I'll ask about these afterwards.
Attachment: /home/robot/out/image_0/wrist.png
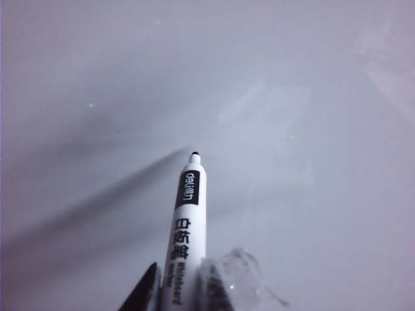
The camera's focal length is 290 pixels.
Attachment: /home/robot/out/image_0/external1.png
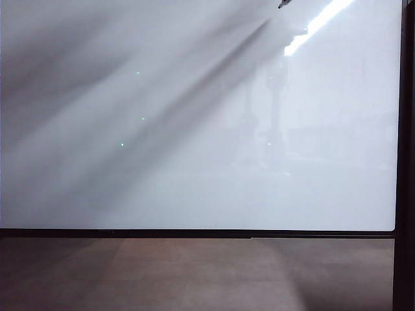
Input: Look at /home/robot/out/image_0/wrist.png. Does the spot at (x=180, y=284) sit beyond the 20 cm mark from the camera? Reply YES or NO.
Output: NO
